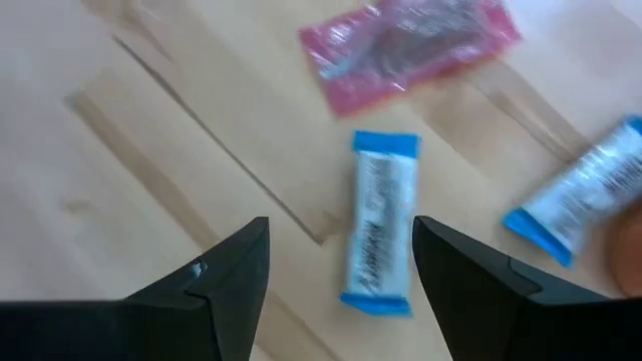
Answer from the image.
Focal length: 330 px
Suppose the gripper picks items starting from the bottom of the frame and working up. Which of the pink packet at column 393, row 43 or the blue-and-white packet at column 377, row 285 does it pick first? the blue-and-white packet
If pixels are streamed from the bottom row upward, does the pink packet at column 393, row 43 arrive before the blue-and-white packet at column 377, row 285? no
